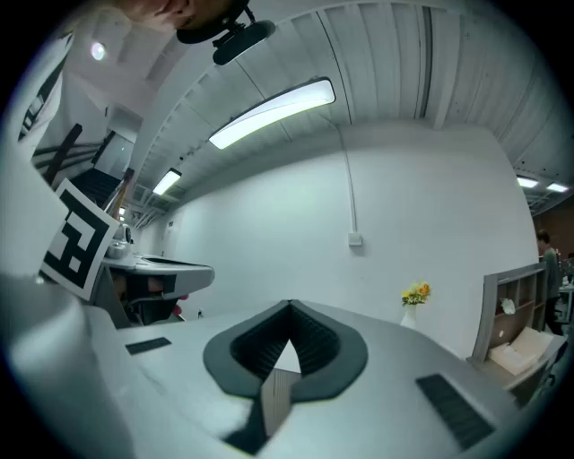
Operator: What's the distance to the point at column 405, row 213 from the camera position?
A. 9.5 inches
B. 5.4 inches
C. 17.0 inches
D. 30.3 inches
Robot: D. 30.3 inches
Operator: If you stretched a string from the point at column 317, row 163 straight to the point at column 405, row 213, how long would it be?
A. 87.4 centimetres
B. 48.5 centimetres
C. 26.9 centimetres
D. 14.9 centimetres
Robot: A. 87.4 centimetres
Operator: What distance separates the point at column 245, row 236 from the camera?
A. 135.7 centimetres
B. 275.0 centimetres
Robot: A. 135.7 centimetres
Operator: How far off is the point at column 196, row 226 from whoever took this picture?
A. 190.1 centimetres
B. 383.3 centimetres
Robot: A. 190.1 centimetres
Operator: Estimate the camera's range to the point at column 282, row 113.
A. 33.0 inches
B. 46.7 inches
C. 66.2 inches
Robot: A. 33.0 inches
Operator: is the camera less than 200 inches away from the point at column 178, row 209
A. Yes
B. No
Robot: A. Yes
